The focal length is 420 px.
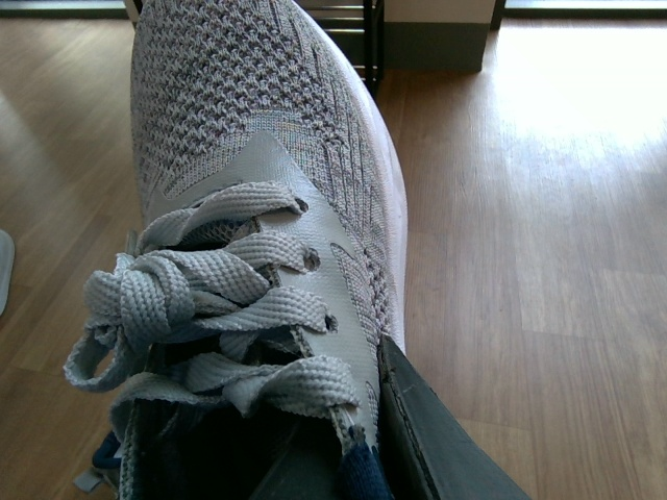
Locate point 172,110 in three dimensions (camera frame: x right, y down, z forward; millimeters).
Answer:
(-48, -43, 123)

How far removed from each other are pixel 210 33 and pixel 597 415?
2.000 feet

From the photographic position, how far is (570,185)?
0.780m

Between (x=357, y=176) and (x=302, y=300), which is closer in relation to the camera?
(x=302, y=300)

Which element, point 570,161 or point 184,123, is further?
point 570,161

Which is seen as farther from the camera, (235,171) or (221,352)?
(235,171)

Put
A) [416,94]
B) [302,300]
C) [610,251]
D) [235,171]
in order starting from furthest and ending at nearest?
1. [416,94]
2. [610,251]
3. [235,171]
4. [302,300]

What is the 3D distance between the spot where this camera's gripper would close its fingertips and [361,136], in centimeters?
5.7

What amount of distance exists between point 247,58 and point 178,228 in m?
0.061

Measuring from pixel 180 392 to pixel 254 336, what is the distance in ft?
0.056

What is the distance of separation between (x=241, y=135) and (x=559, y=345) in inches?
23.93

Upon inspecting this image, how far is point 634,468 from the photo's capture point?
18.95 inches

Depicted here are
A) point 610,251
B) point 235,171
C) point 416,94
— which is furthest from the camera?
point 416,94

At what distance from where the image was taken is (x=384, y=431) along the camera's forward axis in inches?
2.92

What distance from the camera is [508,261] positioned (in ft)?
2.234

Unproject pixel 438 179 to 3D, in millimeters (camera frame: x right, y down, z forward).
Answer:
(205, -147, 812)

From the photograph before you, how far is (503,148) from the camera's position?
2.807 ft

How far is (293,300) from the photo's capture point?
72mm

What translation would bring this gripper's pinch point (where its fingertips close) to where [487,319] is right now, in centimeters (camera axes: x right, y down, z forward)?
(22.2, 7.4, 51.8)

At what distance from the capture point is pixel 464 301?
0.641m

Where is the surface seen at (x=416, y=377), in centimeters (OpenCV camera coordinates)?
(1.5, 2.3, 7.6)

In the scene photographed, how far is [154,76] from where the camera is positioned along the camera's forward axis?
5.13 inches

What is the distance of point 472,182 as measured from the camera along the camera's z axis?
2.630 feet

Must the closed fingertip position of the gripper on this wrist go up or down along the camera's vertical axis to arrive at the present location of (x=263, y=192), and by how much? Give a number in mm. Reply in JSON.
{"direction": "up", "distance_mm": 35}

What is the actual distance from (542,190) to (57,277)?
2.989 feet

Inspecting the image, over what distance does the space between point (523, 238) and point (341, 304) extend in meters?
0.711

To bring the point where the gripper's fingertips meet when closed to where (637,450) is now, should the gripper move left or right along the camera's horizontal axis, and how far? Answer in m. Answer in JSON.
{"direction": "right", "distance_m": 0.356}
